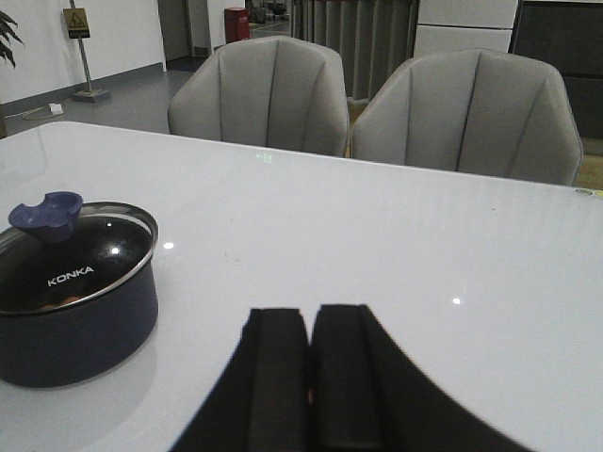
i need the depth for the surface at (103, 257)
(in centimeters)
41.9 centimeters.
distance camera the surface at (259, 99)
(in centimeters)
The camera is 122.8 centimeters from the surface at (259, 99).
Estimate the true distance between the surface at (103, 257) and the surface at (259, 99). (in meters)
Around 0.882 meters, point to point.
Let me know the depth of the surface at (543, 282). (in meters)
Close to 0.549 meters.
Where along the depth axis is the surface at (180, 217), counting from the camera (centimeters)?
Its depth is about 69.3 centimeters.
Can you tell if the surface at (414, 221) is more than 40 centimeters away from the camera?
yes
